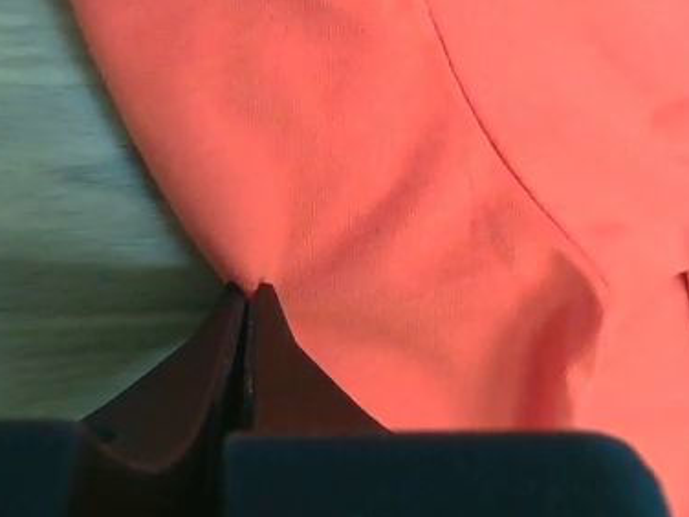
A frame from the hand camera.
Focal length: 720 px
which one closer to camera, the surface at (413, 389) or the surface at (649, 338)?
Closer: the surface at (413, 389)
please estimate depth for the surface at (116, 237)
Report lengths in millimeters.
It's 136 mm away.
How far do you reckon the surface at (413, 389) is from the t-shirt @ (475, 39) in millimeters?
Around 83 mm.
